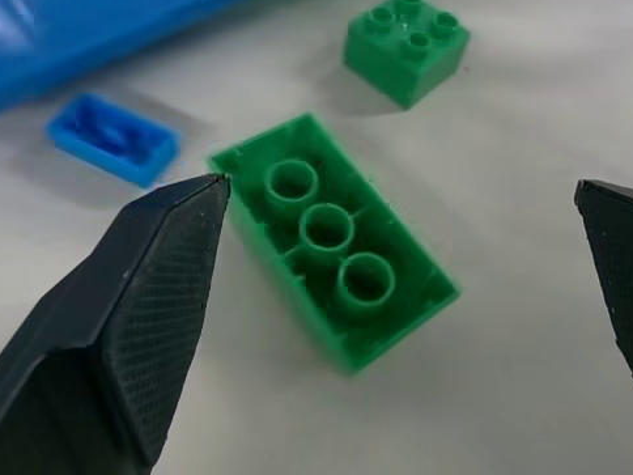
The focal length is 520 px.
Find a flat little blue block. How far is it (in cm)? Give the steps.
Pixel: (111, 134)
Opposite edges: (59, 114), (169, 164)
Span in the image = √((169 - 59)² + (164 - 114)²) = 121 px
Physical span ≈ 3.4 cm
Depth = focal length × physical span / span in the image = 520 × 3.4 / 121 = 14.6 cm
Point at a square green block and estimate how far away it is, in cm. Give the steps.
Pixel: (406, 43)
Opposite edges: (364, 12), (446, 77)
Span in the image = √((446 - 364)² + (77 - 12)²) = 105 px
Physical span ≈ 3.8 cm
Depth = focal length × physical span / span in the image = 520 × 3.8 / 105 = 18.8 cm
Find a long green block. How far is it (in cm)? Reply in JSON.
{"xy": [334, 238], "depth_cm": 13.6}
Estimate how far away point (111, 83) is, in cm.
17.3
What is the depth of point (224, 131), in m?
0.166
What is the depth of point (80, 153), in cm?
14.9
